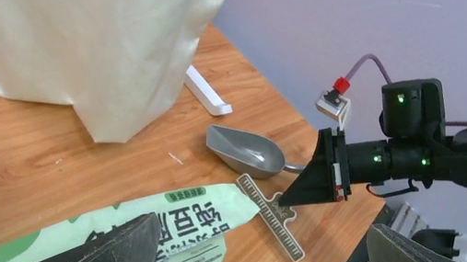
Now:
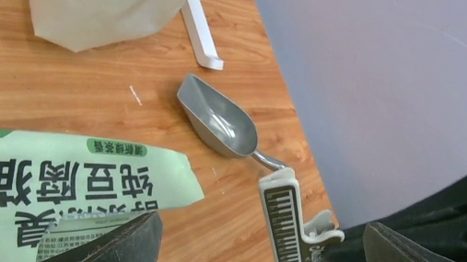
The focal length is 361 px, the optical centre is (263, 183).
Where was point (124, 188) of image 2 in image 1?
[201, 221]
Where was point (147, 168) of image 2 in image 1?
[211, 202]
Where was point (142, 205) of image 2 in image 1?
[218, 229]
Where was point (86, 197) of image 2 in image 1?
[178, 235]
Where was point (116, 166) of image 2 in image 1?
[189, 207]
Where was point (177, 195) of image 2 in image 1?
[239, 214]
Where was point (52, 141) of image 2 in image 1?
[144, 202]
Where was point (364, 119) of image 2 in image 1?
[367, 102]
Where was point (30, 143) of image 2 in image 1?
[133, 208]
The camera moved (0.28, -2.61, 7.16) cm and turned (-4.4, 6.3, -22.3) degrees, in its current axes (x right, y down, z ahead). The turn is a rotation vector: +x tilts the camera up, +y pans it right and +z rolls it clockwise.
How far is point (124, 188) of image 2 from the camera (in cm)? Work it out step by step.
Match in image 1: (201, 221)
Lens distortion: small
Corrected for the turn = (201, 221) rotated by (4.4, -6.3, 22.3) degrees = (156, 160)
Parallax in x = 156 − 124 = 32 px
Pixels from centre = 156 − 263 = -107 px
Depth = (focal length × move right − pixels from centre × move ahead) / parallax = (361 × 0.28 − (-107) × 7.16) / 32 = (101.08 − (-766.12)) / 32 = 867.2 / 32 = 27.1 cm
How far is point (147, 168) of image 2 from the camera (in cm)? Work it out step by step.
Match in image 1: (211, 202)
Lens distortion: small
Corrected for the turn = (211, 202) rotated by (4.4, -6.3, 22.3) degrees = (173, 146)
Parallax in x = 173 − 147 = 26 px
Pixels from centre = 173 − 263 = -90 px
Depth = (focal length × move right − pixels from centre × move ahead) / parallax = (361 × 0.28 − (-90) × 7.16) / 26 = (101.08 − (-644.4)) / 26 = 745.48 / 26 = 28.7 cm
